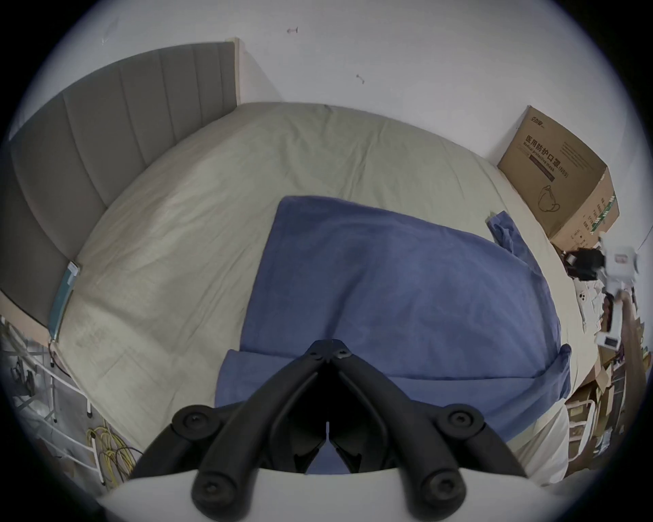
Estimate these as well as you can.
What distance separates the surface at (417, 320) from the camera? I'd estimate 0.207 meters.
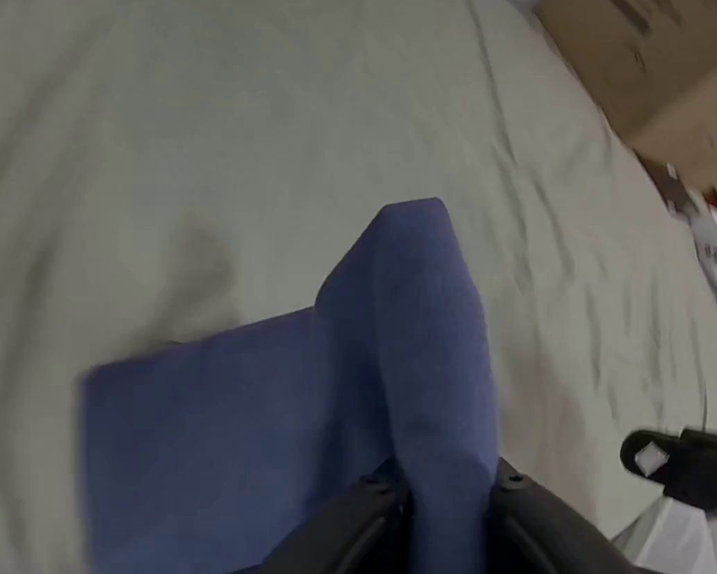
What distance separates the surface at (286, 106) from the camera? I'd estimate 0.335 meters.
